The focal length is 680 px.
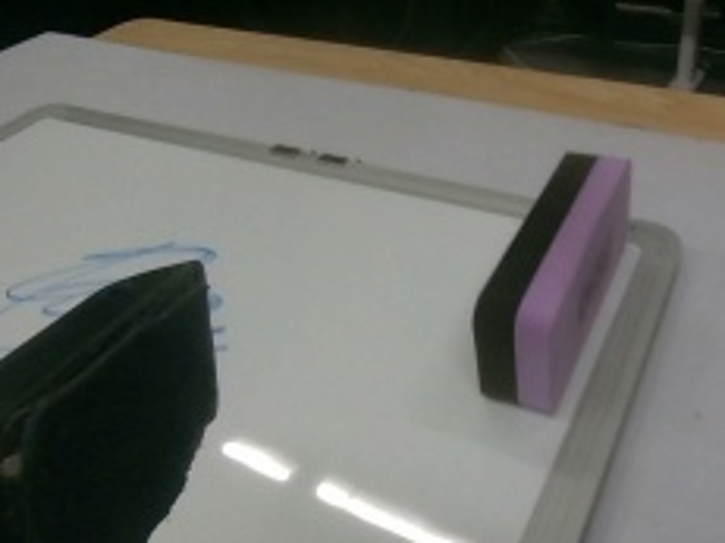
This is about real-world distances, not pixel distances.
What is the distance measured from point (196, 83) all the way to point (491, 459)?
413 mm

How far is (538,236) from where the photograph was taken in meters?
0.245

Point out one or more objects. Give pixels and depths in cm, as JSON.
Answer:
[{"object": "eraser", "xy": [566, 287], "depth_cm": 22.4}]

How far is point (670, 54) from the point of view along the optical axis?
1.855 metres

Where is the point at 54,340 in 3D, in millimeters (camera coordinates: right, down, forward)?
(-29, 7, 72)

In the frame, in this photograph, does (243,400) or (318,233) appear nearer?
(243,400)

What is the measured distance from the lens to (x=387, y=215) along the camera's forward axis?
354 millimetres

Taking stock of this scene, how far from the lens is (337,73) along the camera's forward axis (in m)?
0.567

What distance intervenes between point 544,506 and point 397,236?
0.159 meters

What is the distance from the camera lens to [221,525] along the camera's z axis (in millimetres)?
241

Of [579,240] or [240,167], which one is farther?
[240,167]

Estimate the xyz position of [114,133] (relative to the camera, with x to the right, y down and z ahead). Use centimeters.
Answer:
(-15.9, -9.1, 47.5)

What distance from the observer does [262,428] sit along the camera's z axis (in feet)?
0.880

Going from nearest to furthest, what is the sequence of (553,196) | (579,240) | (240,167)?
(579,240) < (553,196) < (240,167)

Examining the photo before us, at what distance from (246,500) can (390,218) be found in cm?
16.0

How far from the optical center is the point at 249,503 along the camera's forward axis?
24.5 centimetres

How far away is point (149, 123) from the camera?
47.8 cm

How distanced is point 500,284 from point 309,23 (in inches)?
52.94
